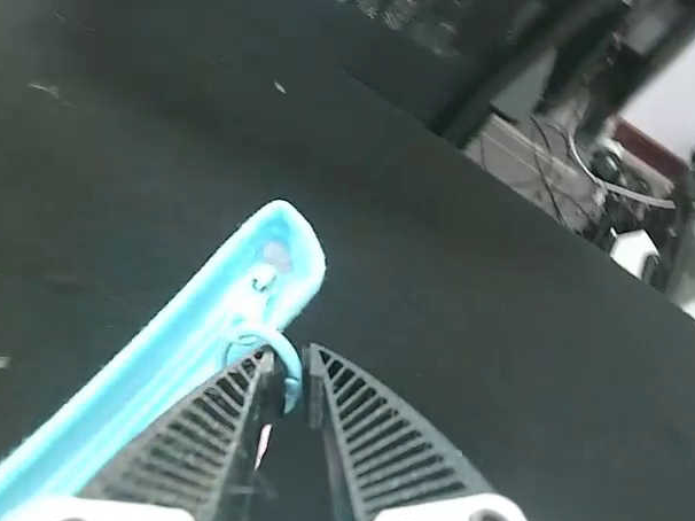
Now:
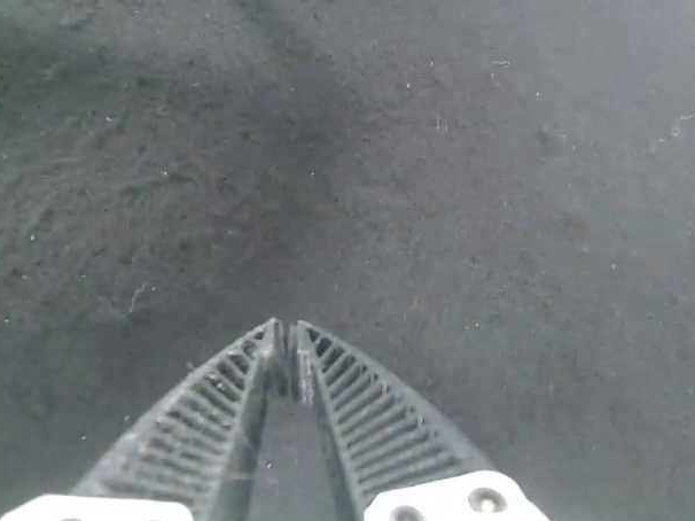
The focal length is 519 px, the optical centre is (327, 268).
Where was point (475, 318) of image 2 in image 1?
out of view
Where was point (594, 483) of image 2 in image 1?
out of view
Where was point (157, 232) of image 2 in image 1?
hidden
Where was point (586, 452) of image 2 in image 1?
out of view
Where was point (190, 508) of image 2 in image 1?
on the gripper
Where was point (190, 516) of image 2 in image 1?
on the gripper
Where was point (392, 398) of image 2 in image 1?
on the gripper
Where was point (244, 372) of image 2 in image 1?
on the gripper
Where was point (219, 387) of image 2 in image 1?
on the gripper
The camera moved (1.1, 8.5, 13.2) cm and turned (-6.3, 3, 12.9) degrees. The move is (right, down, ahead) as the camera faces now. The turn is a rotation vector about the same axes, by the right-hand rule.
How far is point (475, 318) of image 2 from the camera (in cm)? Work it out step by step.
In image 1: out of view, so can't triangulate
Depth by eye: about 21.0 cm
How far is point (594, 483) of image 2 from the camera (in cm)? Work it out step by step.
In image 1: out of view, so can't triangulate
Depth by eye: about 19.4 cm
